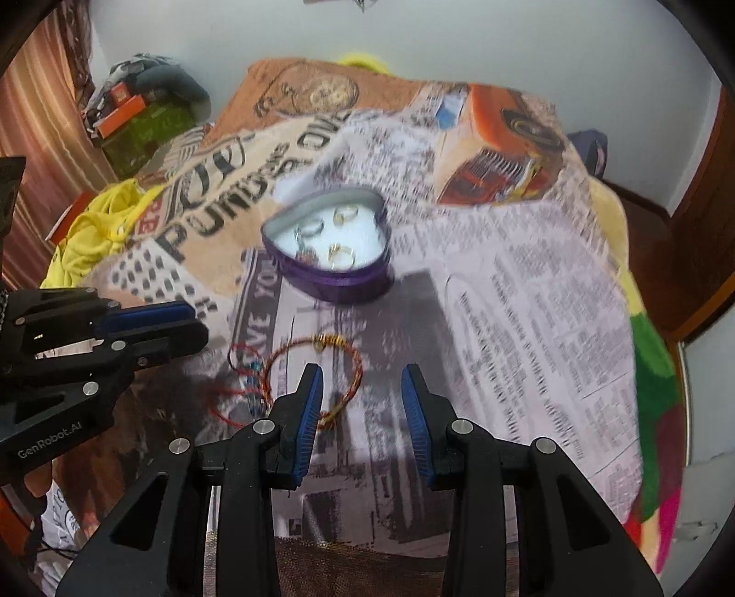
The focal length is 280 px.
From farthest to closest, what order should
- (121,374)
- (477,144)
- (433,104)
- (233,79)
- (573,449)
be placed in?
(233,79), (433,104), (477,144), (573,449), (121,374)

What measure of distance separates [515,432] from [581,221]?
0.25 meters

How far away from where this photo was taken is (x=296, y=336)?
0.18m

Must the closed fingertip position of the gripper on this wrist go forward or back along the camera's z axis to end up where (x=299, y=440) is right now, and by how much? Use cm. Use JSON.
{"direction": "back", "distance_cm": 5.3}

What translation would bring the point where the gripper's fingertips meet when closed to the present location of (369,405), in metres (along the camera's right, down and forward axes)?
(0.005, 0.018, 0.016)

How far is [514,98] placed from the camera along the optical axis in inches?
17.70

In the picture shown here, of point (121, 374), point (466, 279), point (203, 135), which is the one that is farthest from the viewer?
point (203, 135)

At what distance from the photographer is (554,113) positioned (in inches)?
16.99

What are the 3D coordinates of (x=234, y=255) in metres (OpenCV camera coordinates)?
(-0.105, -0.040, 0.220)

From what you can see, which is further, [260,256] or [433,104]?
[433,104]

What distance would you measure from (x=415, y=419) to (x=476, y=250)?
0.16 m

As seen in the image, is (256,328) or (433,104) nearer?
(256,328)

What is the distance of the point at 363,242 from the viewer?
0.20m

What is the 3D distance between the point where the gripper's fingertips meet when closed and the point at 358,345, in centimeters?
4.2

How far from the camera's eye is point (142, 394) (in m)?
0.12

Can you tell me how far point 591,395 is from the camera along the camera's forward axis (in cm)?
12.5

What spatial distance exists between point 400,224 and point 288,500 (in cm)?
22.1

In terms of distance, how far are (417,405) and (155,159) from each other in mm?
1282

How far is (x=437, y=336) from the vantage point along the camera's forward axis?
167 mm

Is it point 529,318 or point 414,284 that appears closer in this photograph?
point 529,318

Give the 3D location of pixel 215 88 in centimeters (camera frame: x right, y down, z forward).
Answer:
(-81.1, -121.4, 110.5)

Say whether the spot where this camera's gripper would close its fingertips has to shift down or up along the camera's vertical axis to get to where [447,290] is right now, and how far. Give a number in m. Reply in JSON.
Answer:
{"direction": "up", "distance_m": 0.045}

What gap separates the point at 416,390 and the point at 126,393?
0.17m

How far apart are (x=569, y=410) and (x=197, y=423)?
8.44 inches

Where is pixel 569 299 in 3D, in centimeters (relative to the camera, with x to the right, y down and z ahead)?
(15.8, -0.3, 17.0)

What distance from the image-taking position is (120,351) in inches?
3.29

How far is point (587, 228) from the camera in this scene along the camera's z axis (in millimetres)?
225
